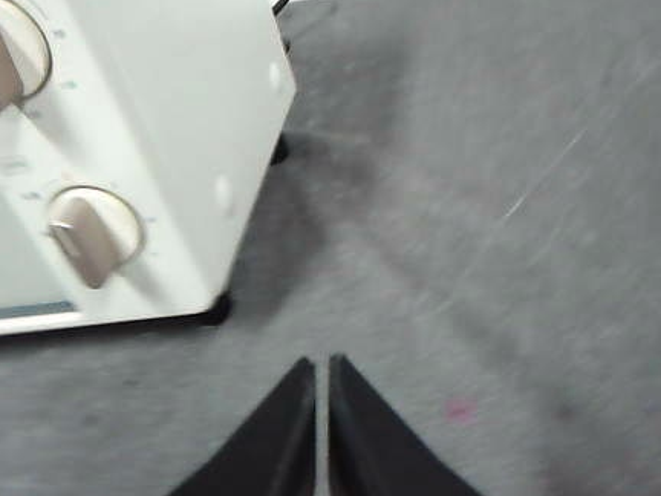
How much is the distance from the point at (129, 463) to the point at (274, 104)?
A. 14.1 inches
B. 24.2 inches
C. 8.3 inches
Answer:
C
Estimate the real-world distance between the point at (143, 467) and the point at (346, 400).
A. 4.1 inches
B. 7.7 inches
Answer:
B
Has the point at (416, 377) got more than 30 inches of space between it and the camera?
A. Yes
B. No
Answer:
B
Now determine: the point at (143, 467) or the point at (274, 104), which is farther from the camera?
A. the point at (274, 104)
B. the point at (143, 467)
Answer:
A
